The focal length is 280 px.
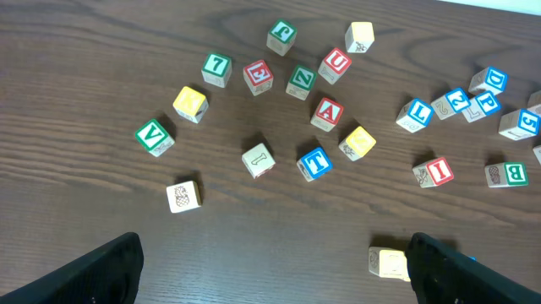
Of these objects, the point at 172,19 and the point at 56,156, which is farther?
the point at 172,19

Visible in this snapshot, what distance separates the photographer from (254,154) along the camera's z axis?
1.080ft

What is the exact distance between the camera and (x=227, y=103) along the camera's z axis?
0.372m

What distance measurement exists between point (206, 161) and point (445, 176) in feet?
1.002

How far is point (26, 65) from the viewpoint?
35.9 centimetres

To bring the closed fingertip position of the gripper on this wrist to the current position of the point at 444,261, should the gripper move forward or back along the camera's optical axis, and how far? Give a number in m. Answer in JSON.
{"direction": "back", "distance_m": 0.020}

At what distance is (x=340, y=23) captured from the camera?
0.418 metres

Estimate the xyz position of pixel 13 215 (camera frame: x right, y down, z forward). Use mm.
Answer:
(-302, 74, 318)

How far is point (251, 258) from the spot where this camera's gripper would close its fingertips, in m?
0.257

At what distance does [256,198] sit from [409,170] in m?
0.213

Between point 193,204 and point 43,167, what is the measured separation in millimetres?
197

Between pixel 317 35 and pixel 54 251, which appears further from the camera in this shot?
pixel 317 35

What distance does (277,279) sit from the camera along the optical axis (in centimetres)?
33.1

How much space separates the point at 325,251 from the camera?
34.3 cm

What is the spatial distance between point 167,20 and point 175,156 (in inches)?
7.92

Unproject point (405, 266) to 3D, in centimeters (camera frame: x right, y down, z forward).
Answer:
(15.5, 13.3, 31.8)

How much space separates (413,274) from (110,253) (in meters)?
0.096

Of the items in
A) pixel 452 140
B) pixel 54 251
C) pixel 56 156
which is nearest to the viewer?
pixel 54 251

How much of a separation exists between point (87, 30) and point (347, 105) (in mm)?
378

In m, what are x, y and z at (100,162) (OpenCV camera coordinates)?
(-0.215, 0.013, 0.340)

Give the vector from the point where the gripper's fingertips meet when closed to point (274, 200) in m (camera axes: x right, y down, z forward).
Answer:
(0.003, 0.028, 0.255)

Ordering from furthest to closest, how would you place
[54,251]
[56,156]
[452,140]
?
[452,140]
[56,156]
[54,251]

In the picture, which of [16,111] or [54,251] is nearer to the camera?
[54,251]

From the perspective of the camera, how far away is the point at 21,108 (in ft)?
1.135

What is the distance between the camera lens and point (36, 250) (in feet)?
1.024

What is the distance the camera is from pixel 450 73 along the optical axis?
0.417 meters

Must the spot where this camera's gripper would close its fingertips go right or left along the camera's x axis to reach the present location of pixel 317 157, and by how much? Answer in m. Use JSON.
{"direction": "right", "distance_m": 0.056}
